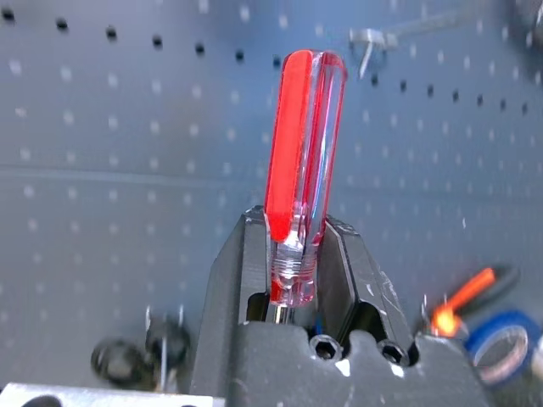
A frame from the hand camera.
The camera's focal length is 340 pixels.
Prompt: Before I go further, how long is the red-handled screwdriver? Answer in centimetres.
Response: 8.5 cm

Prompt: Before I do anything, I need to know how wide the red-handled screwdriver is. Answer in centimetres.
Response: 2.1 cm

